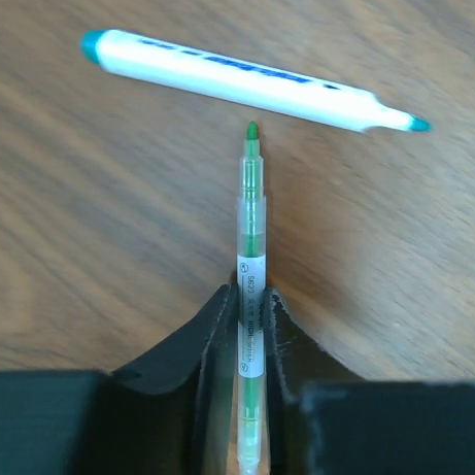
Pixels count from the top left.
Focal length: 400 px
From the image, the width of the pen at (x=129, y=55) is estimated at 1.2cm.
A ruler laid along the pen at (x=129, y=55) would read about 11.3cm.
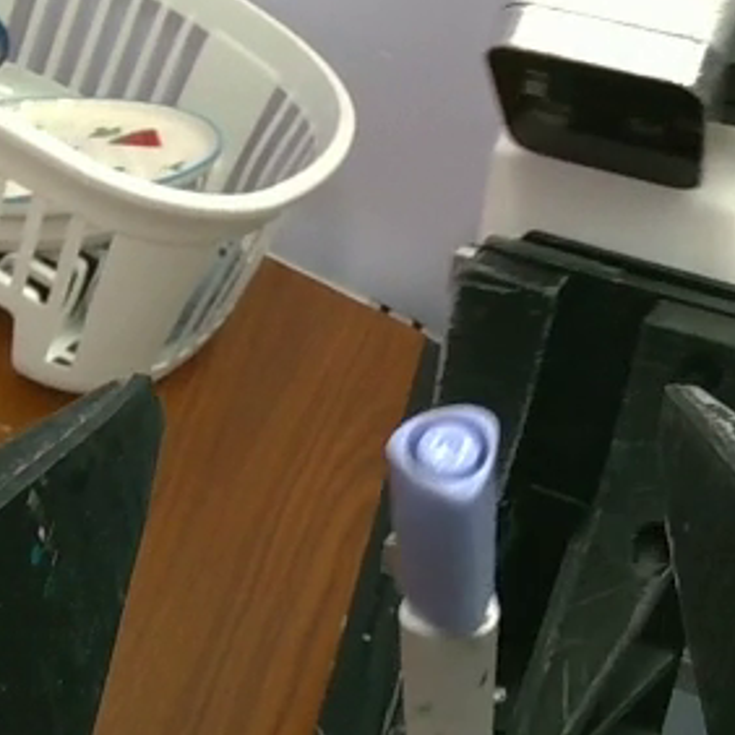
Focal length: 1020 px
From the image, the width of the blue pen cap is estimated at 1.2cm.
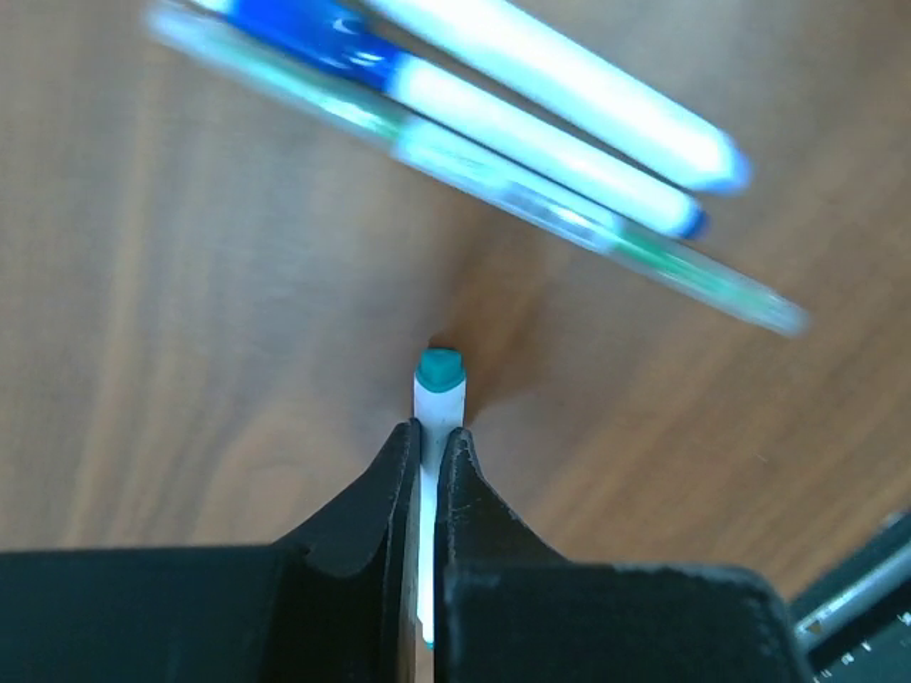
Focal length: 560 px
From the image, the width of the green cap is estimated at 1.2cm.
